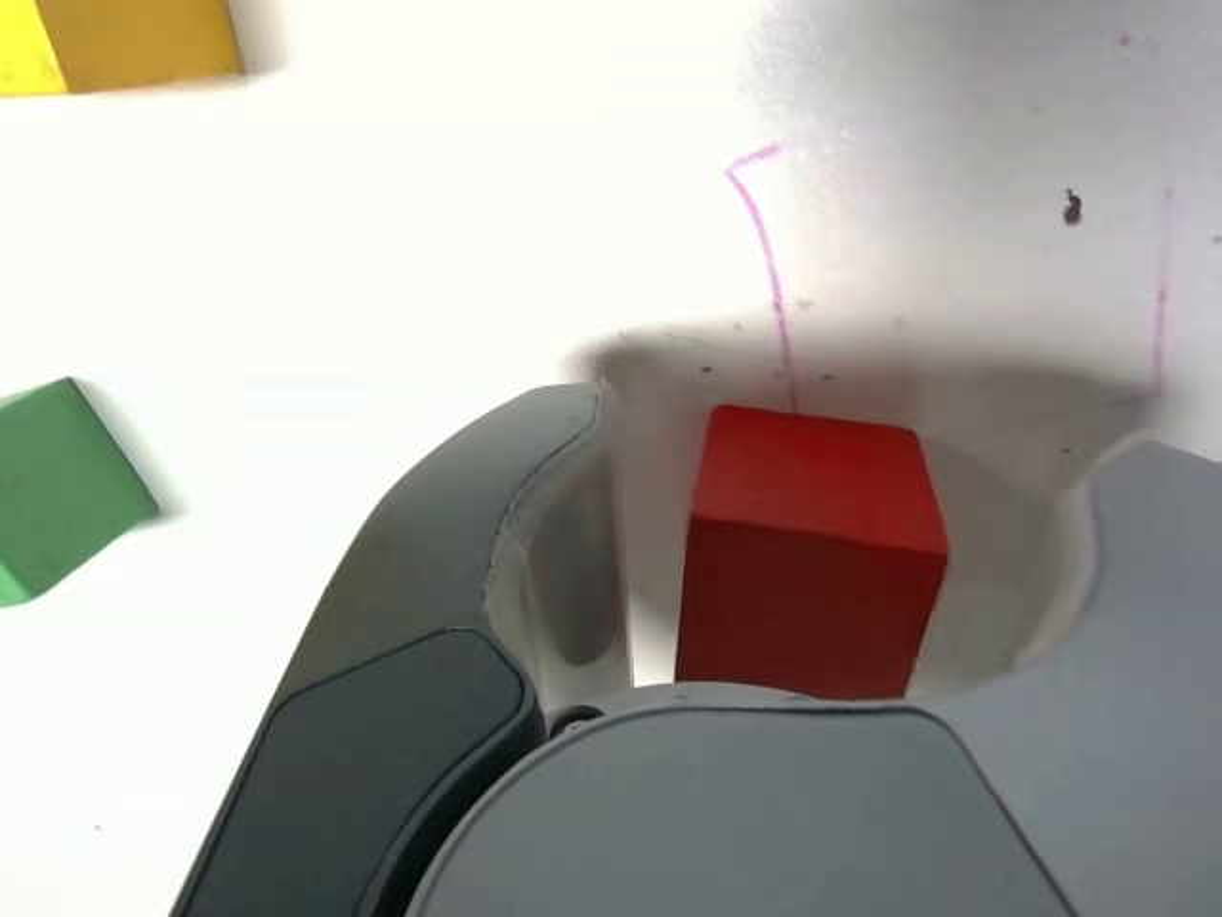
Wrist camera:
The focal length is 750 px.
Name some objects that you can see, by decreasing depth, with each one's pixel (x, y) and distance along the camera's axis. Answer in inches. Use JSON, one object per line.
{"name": "green cube", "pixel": [67, 490], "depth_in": 7.1}
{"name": "red cube", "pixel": [816, 554], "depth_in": 4.5}

